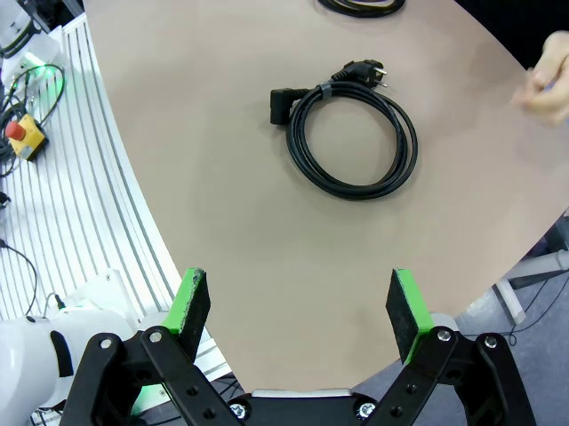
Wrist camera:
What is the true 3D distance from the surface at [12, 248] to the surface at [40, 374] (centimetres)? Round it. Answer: 45 cm
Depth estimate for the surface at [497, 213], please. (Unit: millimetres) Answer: 334 mm
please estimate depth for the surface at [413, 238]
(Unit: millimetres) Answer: 336 mm
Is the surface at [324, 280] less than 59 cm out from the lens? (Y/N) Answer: Y
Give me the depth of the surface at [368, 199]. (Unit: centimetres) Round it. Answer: 35 cm
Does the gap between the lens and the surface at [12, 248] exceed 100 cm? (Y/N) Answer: N
